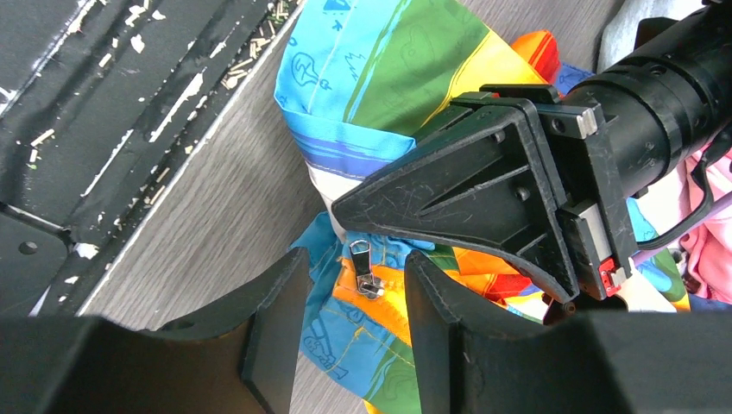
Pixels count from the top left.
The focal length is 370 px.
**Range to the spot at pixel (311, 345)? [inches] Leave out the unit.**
7.1

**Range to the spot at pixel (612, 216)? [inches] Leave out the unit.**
5.7

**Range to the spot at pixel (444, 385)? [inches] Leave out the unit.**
3.0

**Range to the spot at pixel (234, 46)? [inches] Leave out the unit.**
7.5

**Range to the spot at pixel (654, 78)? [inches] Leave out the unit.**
6.2

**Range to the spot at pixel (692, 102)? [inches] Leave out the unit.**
6.1

